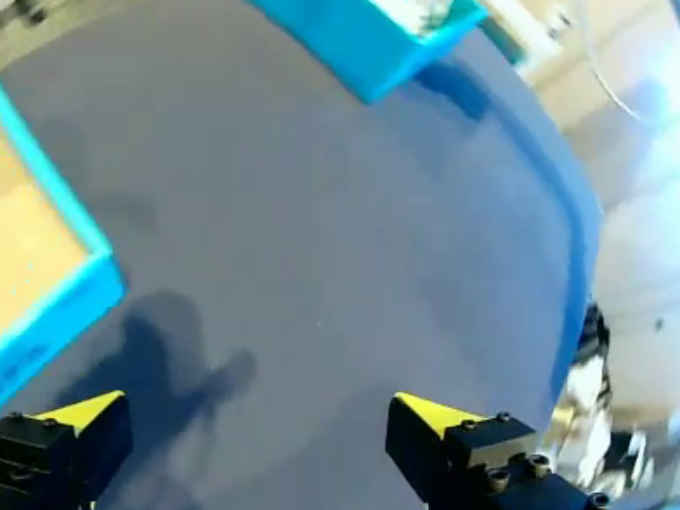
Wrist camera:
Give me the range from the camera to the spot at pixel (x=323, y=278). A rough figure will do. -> ~0.40 m
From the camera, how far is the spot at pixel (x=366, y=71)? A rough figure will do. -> ~0.46 m
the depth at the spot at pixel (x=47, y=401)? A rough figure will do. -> ~0.23 m
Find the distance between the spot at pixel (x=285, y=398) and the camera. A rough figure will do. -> ~0.35 m
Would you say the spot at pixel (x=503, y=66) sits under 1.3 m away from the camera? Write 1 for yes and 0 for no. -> 1
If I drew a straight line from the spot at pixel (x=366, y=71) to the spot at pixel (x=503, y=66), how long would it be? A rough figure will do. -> ~0.63 m
